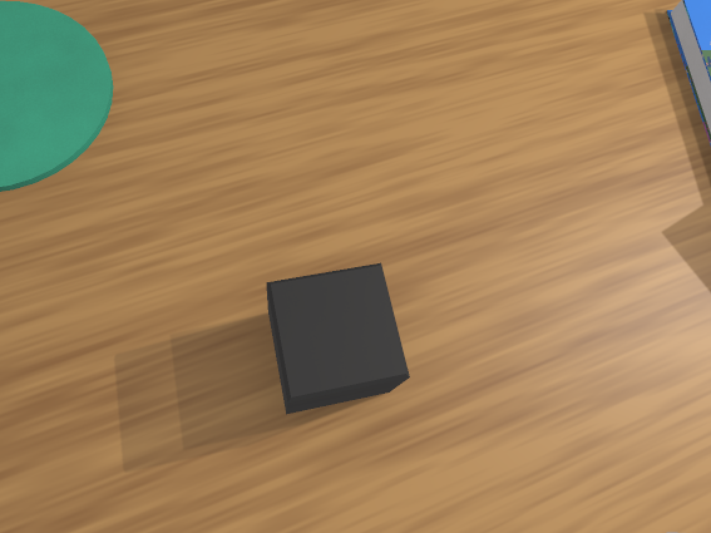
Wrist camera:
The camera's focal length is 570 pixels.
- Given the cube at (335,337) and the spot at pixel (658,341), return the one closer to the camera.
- The nearer one is the cube at (335,337).
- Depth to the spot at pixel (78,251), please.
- Close to 243 millimeters.
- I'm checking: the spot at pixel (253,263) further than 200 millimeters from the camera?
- yes
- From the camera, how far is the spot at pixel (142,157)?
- Roughly 262 millimeters.
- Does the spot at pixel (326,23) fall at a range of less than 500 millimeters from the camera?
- yes
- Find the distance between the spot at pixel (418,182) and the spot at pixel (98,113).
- That's roughly 153 millimeters.
